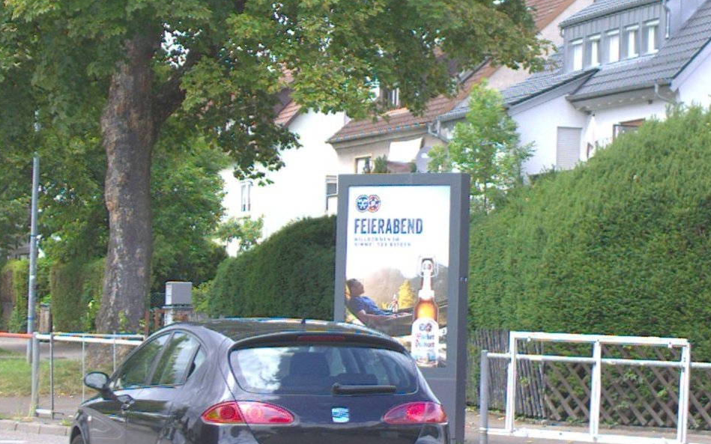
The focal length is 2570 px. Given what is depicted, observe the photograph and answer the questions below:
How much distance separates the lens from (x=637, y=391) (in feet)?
87.2

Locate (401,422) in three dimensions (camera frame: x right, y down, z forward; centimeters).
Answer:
(27, 115, 1475)

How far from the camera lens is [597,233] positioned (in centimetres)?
2683

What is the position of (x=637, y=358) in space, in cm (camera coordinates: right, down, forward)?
(292, 140, 2667)

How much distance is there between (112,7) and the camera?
106ft

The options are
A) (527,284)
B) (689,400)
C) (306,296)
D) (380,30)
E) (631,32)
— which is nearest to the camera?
(689,400)

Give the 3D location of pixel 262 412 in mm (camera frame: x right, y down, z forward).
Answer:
(-532, 1084, 14635)

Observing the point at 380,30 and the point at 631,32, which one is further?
the point at 631,32

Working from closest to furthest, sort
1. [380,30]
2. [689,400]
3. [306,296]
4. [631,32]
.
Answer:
[689,400], [380,30], [306,296], [631,32]

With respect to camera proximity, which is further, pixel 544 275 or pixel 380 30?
pixel 380 30

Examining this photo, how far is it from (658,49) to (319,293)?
97.4 feet

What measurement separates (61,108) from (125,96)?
3.84ft

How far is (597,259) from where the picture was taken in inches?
1053

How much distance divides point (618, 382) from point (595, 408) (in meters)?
3.96

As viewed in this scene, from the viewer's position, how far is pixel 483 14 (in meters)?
34.6

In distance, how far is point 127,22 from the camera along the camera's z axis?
105ft

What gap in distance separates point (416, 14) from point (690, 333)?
31.6 feet

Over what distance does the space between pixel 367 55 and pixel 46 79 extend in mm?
8408

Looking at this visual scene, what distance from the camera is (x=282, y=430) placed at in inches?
588

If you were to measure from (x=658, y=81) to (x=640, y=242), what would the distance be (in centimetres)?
3814

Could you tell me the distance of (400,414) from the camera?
14668 mm

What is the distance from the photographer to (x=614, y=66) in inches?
2740

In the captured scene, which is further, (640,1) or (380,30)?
(640,1)
